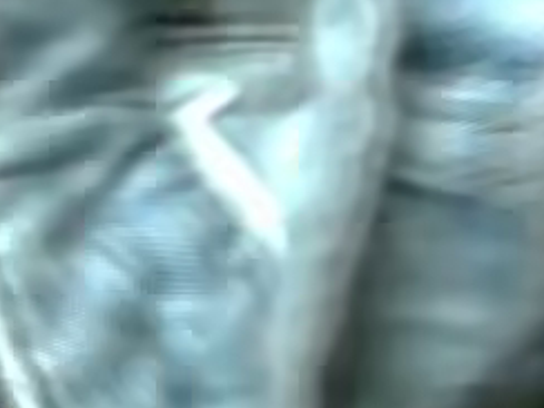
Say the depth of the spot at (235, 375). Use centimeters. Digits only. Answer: 11.8
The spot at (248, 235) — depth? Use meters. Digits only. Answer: 0.129
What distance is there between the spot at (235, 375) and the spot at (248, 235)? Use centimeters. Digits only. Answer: 2.5
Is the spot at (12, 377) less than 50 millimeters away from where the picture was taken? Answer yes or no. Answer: no
